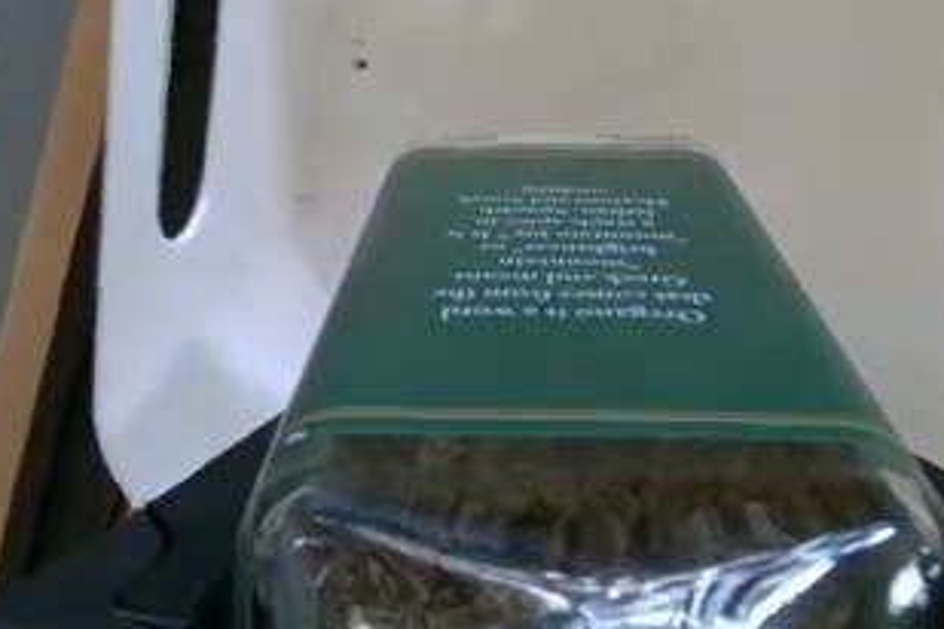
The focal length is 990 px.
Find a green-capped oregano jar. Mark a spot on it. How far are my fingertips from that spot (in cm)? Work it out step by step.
Where the fingertips would meet: at (549, 434), depth ~ 11.0 cm
Green-capped oregano jar: at (594, 511), depth ~ 6.4 cm
Ahead = object depth - fingertip depth = 6.4 - 11.0 = -4.6 cm
Right of the fingertips ~ -0.1 cm
Down from the fingertips ~ -0.3 cm
Straight-line distance = sqrt(ahead**2 + right**2 + down**2) = sqrt((-4.6)**2 + (-0.1)**2 + (-0.3)**2) = 4.6 cm
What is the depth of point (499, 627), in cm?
6.1
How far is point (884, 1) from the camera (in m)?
0.183
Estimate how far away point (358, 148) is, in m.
0.199
